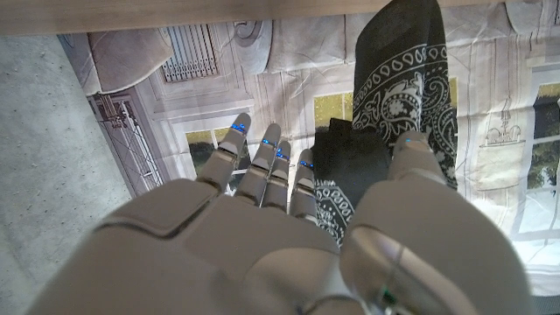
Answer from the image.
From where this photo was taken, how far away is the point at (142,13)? 34.7 cm
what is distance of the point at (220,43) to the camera 45.7 cm
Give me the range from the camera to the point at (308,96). 48.8 cm
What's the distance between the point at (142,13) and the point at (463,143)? 73.7 cm
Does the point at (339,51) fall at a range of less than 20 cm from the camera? no
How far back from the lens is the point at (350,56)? 46.0 cm
